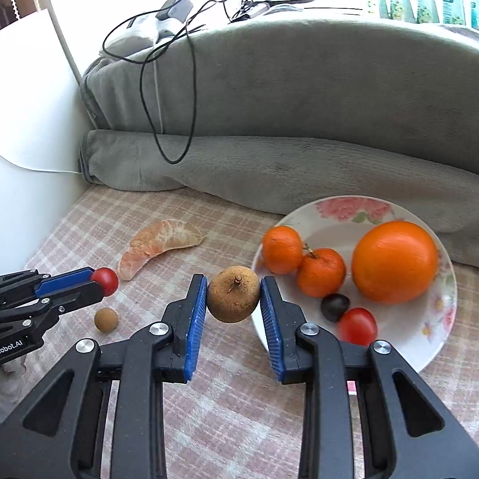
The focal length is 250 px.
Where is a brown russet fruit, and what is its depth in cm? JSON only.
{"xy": [233, 294], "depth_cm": 11.0}
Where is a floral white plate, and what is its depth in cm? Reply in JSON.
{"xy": [424, 327], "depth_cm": 13.0}
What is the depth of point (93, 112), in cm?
38.4
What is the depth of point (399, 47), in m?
0.124
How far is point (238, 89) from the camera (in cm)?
23.7
